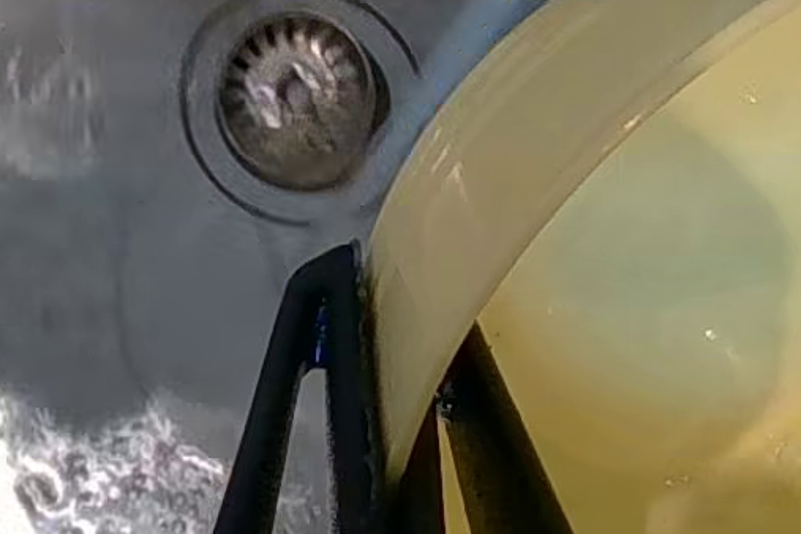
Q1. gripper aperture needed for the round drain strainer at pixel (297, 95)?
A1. 0.070 metres.

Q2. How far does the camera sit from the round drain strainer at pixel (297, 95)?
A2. 0.452 metres.

